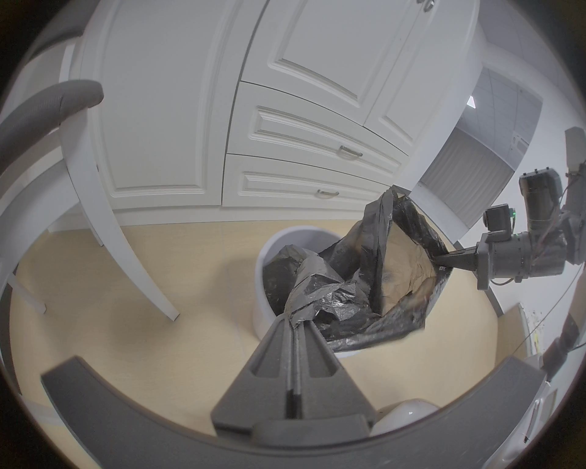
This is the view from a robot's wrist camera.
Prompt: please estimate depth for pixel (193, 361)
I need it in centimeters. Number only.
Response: 25.4

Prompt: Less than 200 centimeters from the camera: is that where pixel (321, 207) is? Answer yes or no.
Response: Yes.

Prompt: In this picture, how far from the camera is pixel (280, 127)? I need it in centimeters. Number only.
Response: 37.0

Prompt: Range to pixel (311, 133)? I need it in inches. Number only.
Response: 16.1

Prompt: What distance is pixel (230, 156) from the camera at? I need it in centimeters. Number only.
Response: 38.3

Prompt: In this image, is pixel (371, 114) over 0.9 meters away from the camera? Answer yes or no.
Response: No.

